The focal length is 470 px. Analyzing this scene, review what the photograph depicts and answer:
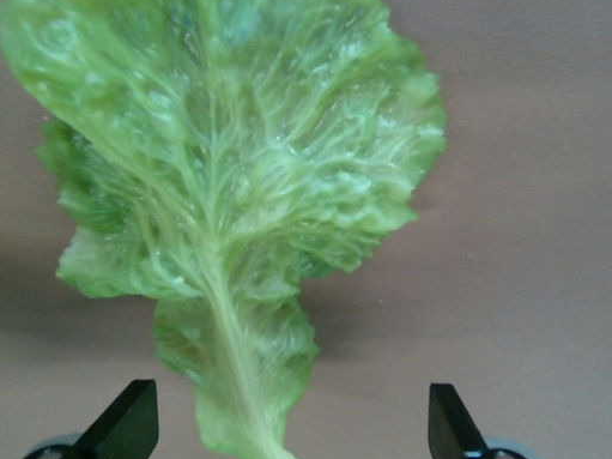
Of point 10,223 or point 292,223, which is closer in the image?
point 292,223

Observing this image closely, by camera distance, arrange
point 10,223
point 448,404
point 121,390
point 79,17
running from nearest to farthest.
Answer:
point 79,17, point 448,404, point 10,223, point 121,390

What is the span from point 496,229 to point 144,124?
115 millimetres

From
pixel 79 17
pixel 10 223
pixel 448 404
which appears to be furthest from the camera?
pixel 10 223

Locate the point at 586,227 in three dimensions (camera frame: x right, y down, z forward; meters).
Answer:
(0.095, -0.001, 0.152)

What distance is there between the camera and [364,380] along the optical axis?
0.638ft

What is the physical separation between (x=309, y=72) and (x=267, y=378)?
99 millimetres

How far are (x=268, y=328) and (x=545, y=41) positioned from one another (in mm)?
121

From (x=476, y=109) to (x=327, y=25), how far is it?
51mm

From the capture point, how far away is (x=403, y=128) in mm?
128

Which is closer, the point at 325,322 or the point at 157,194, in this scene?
the point at 157,194

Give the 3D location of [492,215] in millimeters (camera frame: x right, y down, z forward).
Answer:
(62, -5, 152)

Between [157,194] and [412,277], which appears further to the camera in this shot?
[412,277]

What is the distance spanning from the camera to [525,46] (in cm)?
12.4

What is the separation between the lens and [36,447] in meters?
0.22

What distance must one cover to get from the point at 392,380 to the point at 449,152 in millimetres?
102

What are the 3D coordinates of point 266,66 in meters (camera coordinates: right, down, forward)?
(-0.010, -0.041, 0.118)

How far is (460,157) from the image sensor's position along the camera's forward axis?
14.2 centimetres

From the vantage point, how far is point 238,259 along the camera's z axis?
0.459 feet

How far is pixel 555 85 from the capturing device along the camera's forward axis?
12.9 cm

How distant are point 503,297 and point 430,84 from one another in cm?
8.8

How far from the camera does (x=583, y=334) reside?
6.96 inches

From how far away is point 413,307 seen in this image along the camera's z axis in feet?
0.57
